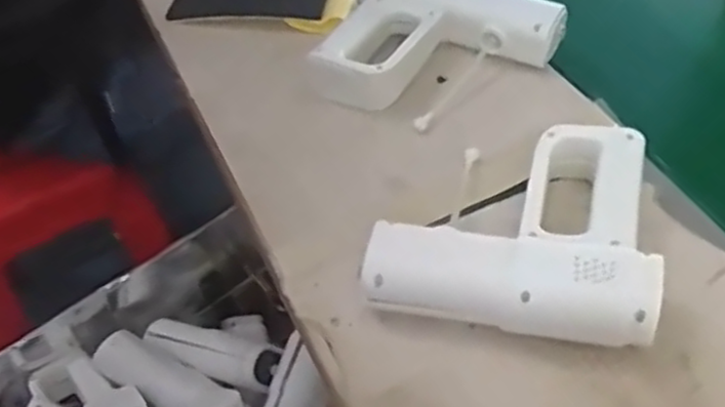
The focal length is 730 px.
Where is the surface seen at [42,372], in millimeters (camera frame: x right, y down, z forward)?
(-423, 224, 966)

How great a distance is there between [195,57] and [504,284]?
1.474 feet

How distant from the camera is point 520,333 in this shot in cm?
54.7

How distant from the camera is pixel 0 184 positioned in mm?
946

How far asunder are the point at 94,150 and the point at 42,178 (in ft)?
0.306

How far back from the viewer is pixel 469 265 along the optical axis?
540mm

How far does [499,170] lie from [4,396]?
72.3cm

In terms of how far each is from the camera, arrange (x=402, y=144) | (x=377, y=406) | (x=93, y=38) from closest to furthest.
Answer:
(x=377, y=406), (x=402, y=144), (x=93, y=38)

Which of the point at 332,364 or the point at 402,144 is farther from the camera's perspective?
the point at 402,144

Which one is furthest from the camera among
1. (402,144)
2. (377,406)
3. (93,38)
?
(93,38)

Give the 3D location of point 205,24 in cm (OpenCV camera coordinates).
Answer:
(-18.1, -20.7, 83.6)

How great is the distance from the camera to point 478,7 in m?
0.723

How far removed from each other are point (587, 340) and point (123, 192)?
2.353 ft

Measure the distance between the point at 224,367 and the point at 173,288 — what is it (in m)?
0.228

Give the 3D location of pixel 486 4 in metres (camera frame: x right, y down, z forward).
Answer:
(0.122, -0.196, 0.720)

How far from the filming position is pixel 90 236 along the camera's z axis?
4.740ft

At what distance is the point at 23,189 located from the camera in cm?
95.8

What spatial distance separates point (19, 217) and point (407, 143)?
589mm

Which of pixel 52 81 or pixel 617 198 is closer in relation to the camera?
pixel 617 198

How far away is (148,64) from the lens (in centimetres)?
85.8

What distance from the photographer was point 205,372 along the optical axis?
977 millimetres

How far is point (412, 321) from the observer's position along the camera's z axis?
0.573m
